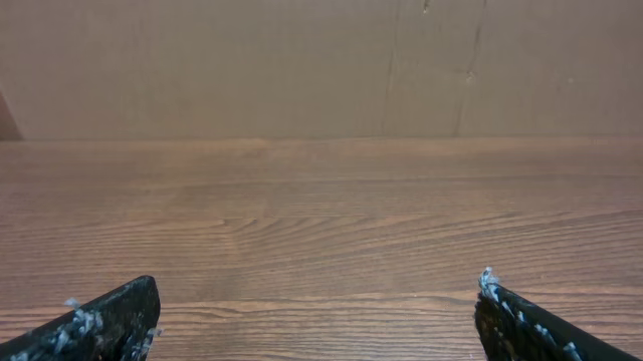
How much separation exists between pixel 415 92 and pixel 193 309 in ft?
1.651

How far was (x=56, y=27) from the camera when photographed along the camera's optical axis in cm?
51.1

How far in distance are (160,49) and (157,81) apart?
5.5cm

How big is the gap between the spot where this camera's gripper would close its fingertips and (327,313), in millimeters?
208

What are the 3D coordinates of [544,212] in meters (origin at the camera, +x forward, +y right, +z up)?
(0.421, 0.289, -0.040)

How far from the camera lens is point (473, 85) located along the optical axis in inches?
23.49

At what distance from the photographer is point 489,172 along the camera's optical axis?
20.10 inches

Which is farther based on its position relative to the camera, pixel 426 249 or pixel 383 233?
pixel 383 233

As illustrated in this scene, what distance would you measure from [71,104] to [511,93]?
0.801 m

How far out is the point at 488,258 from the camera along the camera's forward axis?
1.137ft

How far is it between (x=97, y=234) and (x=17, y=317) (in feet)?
0.365

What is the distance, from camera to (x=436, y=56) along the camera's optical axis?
22.36 inches

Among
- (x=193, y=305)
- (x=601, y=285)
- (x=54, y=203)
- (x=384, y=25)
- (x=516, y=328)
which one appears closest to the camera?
(x=516, y=328)

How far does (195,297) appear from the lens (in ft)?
0.977

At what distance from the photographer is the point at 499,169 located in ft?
1.698

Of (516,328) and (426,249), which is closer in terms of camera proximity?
(516,328)

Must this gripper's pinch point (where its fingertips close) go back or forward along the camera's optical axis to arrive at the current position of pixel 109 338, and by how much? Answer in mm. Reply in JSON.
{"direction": "back", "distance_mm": 22}

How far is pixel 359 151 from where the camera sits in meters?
0.571

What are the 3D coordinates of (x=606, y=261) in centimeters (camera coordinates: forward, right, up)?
(34.4, 30.3, -8.5)

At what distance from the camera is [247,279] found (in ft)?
1.042

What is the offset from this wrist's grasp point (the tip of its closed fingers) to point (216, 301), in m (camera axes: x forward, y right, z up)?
(0.200, -0.095, -0.075)

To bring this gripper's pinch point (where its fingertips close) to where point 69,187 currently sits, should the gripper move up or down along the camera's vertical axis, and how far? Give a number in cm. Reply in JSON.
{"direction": "up", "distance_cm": 2.6}

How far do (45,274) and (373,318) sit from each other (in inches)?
12.65

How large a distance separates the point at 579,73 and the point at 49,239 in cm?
85.8

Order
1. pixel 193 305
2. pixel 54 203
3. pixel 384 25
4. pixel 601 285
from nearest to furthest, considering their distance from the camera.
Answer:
1. pixel 193 305
2. pixel 601 285
3. pixel 54 203
4. pixel 384 25

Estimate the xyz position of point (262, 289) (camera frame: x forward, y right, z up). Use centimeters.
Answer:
(30.7, -5.6, -10.2)

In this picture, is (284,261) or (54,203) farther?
(54,203)
